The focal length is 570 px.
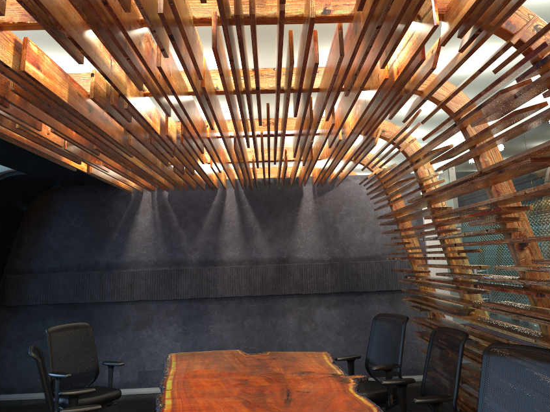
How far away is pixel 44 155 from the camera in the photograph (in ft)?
19.1

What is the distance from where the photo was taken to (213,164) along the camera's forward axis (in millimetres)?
7016

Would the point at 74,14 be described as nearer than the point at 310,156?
Yes

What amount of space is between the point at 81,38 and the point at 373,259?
22.9 feet

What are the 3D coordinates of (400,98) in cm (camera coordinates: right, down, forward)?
(91, -77, 404)

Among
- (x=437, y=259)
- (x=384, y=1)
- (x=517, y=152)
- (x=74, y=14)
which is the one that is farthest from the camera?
(x=517, y=152)

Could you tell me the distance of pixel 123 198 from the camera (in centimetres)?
918

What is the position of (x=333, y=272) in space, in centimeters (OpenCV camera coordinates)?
(90, 101, 909)

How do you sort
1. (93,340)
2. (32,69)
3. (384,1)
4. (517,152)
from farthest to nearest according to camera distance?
1. (93,340)
2. (517,152)
3. (32,69)
4. (384,1)

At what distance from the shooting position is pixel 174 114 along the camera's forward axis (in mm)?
6826

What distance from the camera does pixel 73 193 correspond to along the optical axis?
362 inches

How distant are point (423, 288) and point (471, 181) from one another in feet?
11.8

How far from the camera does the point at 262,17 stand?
2.94 metres

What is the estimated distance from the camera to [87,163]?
20.8 feet

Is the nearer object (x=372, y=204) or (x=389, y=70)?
(x=389, y=70)

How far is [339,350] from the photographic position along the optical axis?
9014 millimetres

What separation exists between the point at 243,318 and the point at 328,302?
1.31 meters

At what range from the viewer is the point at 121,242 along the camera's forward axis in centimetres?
913

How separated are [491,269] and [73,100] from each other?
5.45 meters

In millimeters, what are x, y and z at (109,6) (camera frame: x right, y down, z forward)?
(-716, -854, 2363)

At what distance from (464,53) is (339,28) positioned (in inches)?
29.4

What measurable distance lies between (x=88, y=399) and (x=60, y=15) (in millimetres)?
4511

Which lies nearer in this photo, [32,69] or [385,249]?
[32,69]
